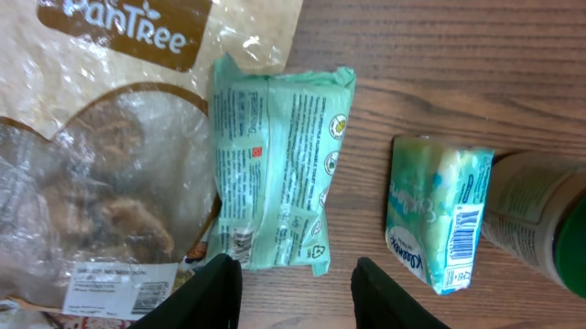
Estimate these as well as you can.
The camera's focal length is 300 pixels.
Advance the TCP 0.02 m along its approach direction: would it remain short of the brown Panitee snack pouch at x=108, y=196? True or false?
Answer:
true
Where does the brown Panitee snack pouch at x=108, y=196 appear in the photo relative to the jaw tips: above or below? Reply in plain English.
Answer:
The brown Panitee snack pouch at x=108, y=196 appears above the jaw tips in the photo.
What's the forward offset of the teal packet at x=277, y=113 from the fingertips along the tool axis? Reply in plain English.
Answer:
0.068 m or so.
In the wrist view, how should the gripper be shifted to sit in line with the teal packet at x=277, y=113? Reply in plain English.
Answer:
0.007 m left and 0.031 m up, roughly.
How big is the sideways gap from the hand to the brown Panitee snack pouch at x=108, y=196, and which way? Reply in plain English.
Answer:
From here, 0.092 m left.
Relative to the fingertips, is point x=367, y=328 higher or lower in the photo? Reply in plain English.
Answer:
In the photo, point x=367, y=328 appears lower than the fingertips.
